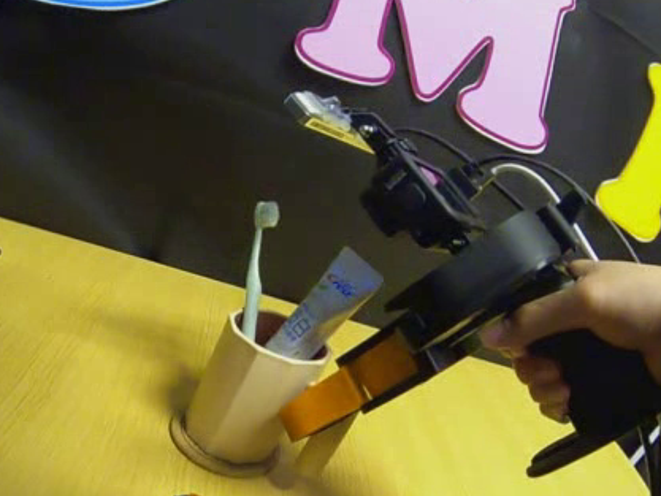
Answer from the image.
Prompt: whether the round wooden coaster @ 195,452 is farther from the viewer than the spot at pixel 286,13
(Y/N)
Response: N

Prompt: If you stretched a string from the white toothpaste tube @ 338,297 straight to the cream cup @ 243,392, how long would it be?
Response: approximately 94 mm

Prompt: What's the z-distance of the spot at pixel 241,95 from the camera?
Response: approximately 569 mm

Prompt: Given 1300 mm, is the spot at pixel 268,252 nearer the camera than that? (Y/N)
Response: Y

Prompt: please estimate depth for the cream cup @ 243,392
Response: approximately 324 mm

